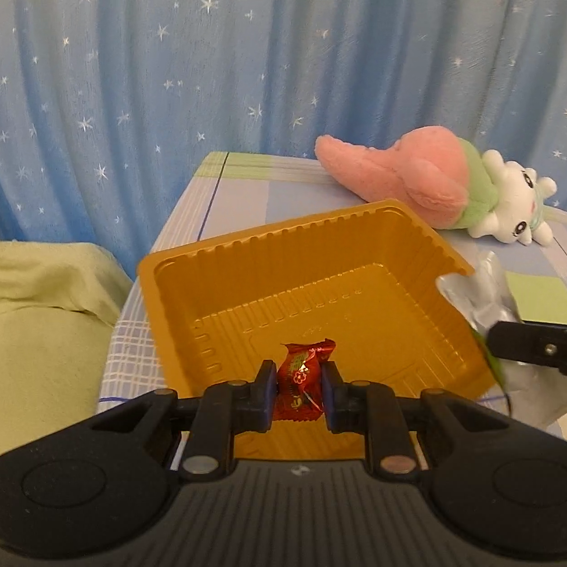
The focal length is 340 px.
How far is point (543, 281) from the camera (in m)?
0.401
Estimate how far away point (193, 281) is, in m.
0.279
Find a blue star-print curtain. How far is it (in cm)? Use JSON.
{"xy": [128, 91], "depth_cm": 49.0}
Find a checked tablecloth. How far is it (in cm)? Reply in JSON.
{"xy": [245, 190], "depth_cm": 46.1}
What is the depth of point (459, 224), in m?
0.398
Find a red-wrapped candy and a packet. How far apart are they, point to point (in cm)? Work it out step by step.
Red-wrapped candy: pixel (302, 385), depth ≈ 14.1 cm
Packet: pixel (480, 294), depth ≈ 16.7 cm
Gap across the image ≈ 10.5 cm
Depth gap = 16.7 - 14.1 = 2.6 cm
Distance = √(gap across the image² + depth gap²) = √(10.5² + 2.6²) = 10.8 cm
